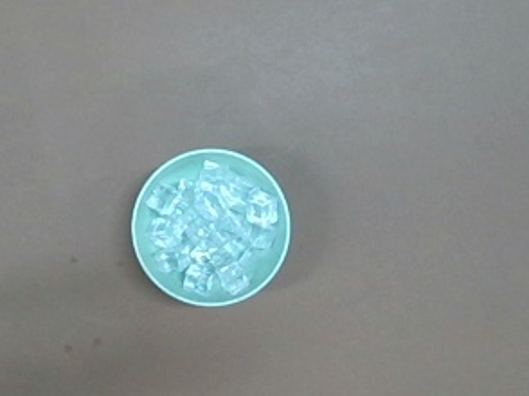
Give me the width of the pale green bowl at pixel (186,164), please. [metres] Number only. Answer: 0.133
